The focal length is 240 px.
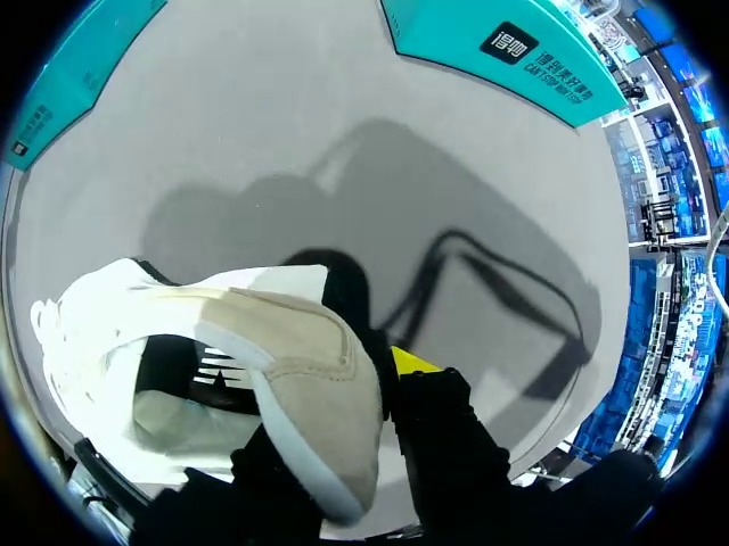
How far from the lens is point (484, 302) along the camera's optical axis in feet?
0.653

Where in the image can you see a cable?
(519, 270)

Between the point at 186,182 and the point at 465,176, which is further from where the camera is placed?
the point at 465,176

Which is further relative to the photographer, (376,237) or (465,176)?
(465,176)

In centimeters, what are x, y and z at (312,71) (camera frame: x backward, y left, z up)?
(-16.7, 5.3, 17.7)

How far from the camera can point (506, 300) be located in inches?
8.09

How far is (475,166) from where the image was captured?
202 millimetres

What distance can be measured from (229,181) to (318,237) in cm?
8.2

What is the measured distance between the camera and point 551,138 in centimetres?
24.1

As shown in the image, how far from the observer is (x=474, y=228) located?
19.8cm

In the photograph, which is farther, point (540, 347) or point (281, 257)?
point (540, 347)

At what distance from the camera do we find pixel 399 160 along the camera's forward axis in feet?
0.601

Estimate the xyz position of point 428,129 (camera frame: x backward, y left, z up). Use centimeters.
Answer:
(-19.1, -5.4, 12.1)

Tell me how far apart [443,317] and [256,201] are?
0.560ft

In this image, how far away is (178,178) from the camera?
14.0cm

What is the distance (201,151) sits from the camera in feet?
0.475

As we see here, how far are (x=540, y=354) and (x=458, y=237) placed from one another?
0.612ft
